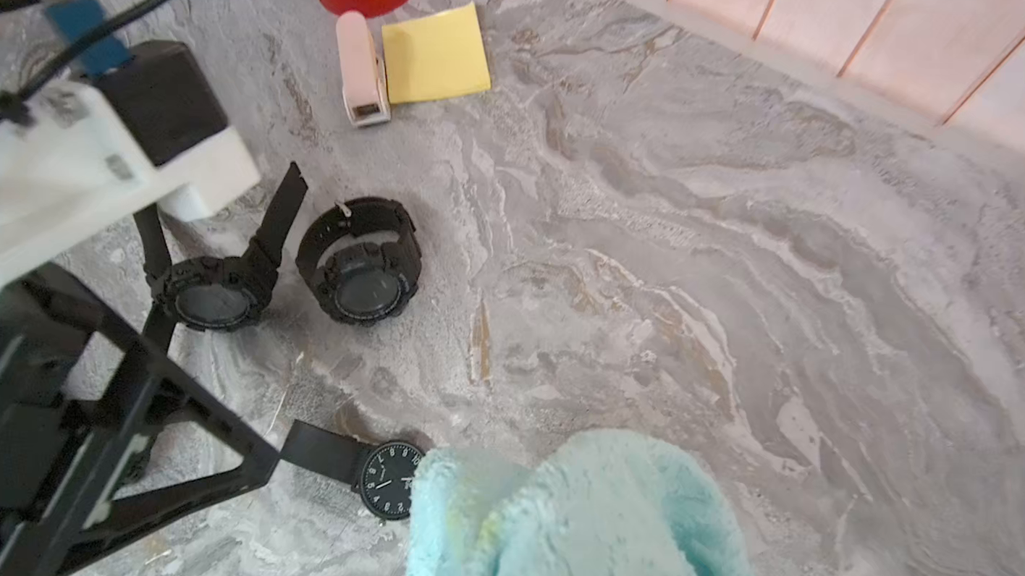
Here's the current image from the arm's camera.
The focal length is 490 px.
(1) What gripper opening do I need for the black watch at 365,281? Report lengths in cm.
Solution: 6.4 cm
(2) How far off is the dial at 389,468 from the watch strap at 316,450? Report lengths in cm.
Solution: 3.9 cm
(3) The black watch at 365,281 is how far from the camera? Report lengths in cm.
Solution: 27.8 cm
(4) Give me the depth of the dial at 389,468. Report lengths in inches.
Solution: 10.6 in
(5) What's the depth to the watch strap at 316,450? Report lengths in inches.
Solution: 10.1 in
